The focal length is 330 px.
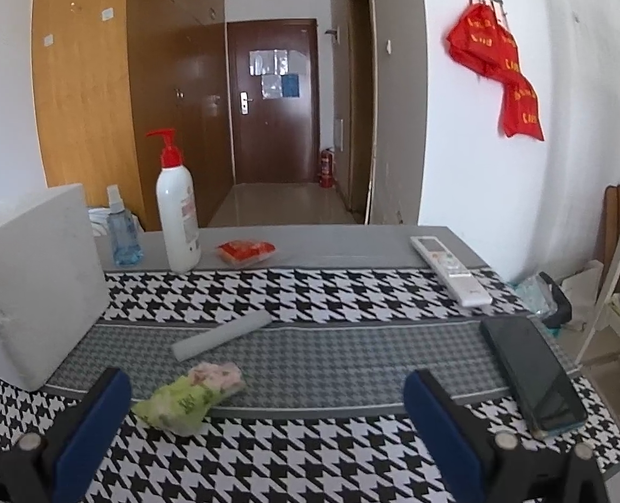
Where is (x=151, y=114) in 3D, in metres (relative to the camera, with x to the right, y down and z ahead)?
(-0.780, -0.723, 1.430)

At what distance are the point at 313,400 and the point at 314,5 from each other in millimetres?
4098

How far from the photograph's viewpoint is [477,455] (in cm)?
6.1

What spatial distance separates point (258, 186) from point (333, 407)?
3.723m

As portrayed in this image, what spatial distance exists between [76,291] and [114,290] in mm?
102

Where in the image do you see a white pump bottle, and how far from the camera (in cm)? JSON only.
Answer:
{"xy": [178, 218], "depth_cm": 40.1}

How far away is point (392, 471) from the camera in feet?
0.614

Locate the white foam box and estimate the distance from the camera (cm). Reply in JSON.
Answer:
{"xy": [25, 277], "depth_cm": 21.0}

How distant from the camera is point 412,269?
18.11 inches

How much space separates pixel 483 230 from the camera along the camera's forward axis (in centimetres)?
144.4

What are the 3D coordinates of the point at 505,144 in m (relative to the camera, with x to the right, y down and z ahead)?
(0.914, -0.501, 1.261)

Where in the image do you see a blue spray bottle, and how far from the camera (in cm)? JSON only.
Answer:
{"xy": [122, 234], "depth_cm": 43.6}

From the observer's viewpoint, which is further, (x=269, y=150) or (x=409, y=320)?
(x=269, y=150)

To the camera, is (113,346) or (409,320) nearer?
(113,346)

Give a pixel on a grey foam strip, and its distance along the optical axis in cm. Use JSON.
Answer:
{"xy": [221, 336], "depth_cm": 30.5}

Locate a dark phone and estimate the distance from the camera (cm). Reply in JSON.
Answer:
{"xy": [534, 373], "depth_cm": 25.0}

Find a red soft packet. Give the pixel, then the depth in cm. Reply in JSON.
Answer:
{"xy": [247, 252], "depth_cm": 44.5}

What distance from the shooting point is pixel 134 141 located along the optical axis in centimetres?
127.6

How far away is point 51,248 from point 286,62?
377.8 cm

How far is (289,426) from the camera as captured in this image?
22.4cm

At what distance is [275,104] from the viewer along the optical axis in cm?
353.6

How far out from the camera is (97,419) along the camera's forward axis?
0.225 ft

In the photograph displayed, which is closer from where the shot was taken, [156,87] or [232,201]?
[156,87]
